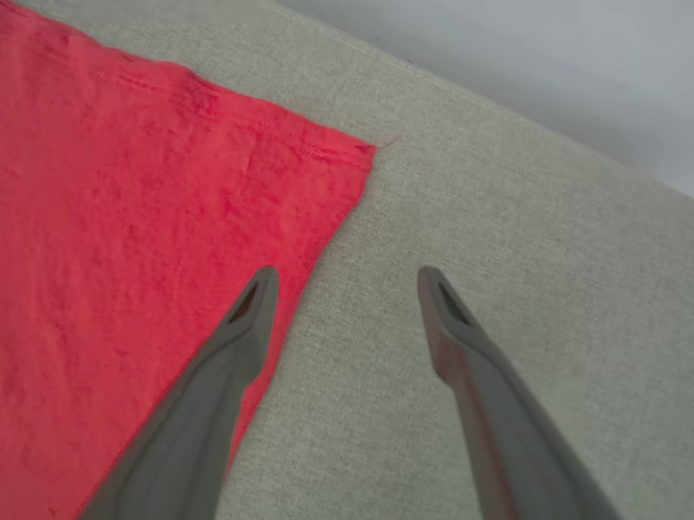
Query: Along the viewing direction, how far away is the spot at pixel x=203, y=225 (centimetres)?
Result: 18.3 cm.
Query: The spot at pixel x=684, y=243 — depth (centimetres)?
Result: 22.3 cm.
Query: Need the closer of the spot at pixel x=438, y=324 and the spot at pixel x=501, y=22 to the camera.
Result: The spot at pixel x=438, y=324.
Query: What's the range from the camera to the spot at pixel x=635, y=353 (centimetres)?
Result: 20.8 cm.
